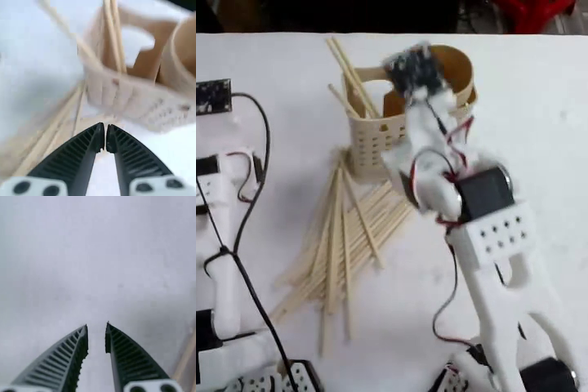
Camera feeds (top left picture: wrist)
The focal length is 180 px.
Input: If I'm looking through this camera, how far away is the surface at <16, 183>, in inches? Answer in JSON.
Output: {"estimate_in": 3.0}
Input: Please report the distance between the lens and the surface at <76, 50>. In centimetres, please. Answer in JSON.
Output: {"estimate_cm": 34.8}
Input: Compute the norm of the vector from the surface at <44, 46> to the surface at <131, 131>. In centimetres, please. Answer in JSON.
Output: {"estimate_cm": 22.0}
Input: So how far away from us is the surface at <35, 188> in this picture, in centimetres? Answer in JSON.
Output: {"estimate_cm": 7.3}
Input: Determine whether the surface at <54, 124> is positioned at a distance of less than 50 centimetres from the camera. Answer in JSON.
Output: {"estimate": true}
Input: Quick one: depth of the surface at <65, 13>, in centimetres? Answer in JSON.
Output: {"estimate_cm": 38.0}
